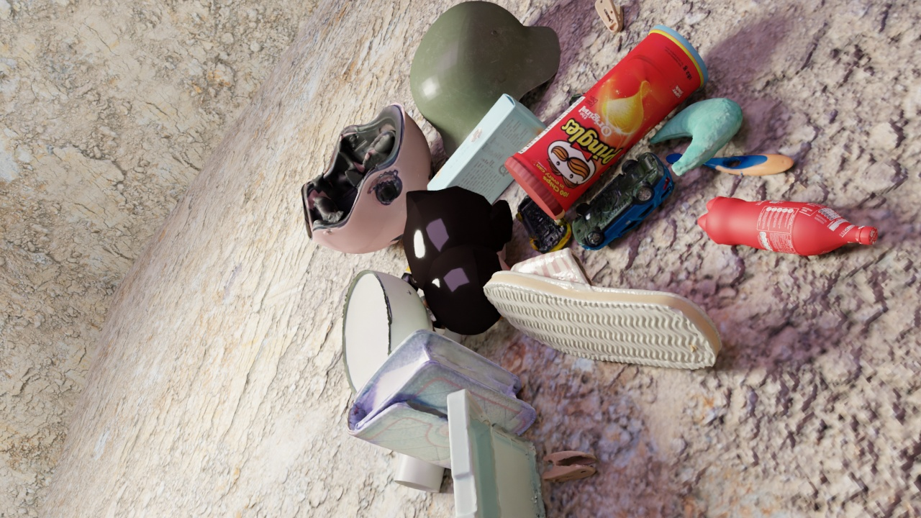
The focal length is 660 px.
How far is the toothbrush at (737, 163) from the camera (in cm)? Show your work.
Opposite edges: (667, 163), (793, 163)
Real size parallel to the image plane: about 11.9 cm
Apparent size = 793 - 667 = 126 px
Depth = focal length * real size / apparent size = 660 * 11.9 / 126 = 62.3 cm
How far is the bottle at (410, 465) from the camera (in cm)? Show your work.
Opposite edges: (449, 331), (414, 488)
Real size parallel to the image plane: about 18.8 cm
Apparent size = sqrt((449 - 414)^2 + (488 - 331)^2) = 161 px
Depth = focal length * real size / apparent size = 660 * 18.8 / 161 = 77.1 cm
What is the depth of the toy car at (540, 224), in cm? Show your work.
Opposite edges: (517, 207), (569, 241)
Real size parallel to the image plane: about 7.4 cm
Apparent size = sqrt((569 - 517)^2 + (241 - 207)^2) = 62 px
Depth = focal length * real size / apparent size = 660 * 7.4 / 62 = 78.8 cm
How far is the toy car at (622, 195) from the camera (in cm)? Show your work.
Opposite edges: (578, 244), (664, 164)
Real size parallel to the image plane: about 12.2 cm
Apparent size = sqrt((664 - 578)^2 + (244 - 164)^2) = 117 px
Depth = focal length * real size / apparent size = 660 * 12.2 / 117 = 68.8 cm
